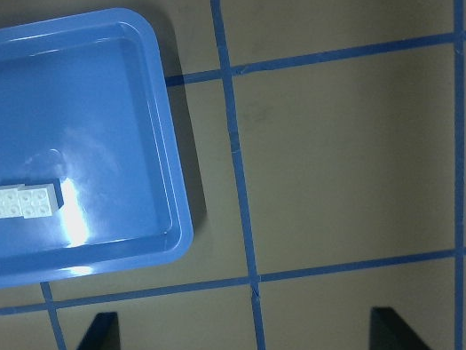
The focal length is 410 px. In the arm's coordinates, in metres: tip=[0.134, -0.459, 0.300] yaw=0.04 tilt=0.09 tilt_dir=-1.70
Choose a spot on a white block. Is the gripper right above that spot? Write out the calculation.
White block: at (38, 202)
Spot straight below the gripper: (226, 173)
Gap right in the picture ~ -0.204 m
Gap up in the picture ~ -0.026 m
Picture right, in the arm's axes = (cos(yaw), sin(yaw)) = (cos(0.04), sin(0.04)) = (0.999, 0.040)
Picture up, in the arm's axes = (-sin(yaw), cos(yaw)) = (-0.040, 0.999)
Move = gap right * picture right + gap up * picture up = -0.204 * (0.999, 0.040) + (-0.026) * (-0.040, 0.999) = (-0.203, -0.034) m
New position = tip + move = (0.134, -0.459) + (-0.203, -0.034) = (-0.069, -0.493) m
Distance to move = sqrt((-0.203)**2 + (-0.034)**2) = 0.206 m
Lined up (within 0.02 m)? 0.206 >= 0.02, so no
